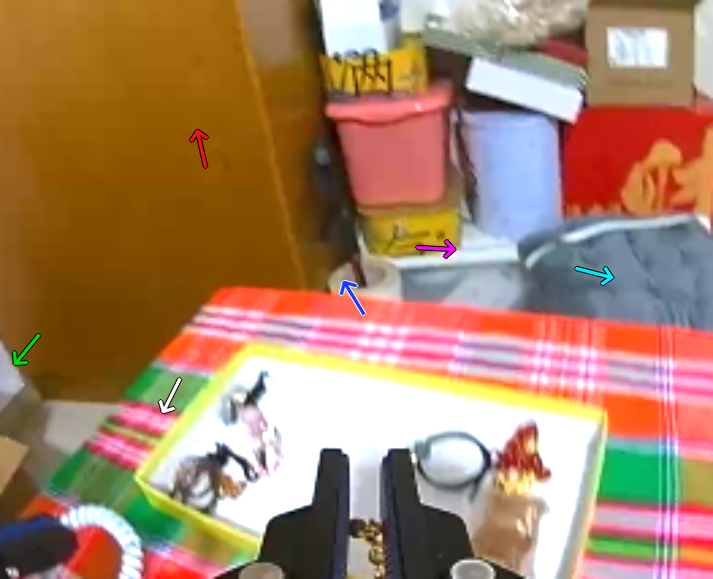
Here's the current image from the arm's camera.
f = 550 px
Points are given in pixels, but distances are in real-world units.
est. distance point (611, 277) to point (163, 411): 70 centimetres.
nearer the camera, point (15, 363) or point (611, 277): Point (611, 277).
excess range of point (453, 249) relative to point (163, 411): 65 centimetres.
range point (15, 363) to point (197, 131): 84 centimetres.
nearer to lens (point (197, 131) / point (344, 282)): Point (197, 131).
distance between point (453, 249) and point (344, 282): 23 centimetres.
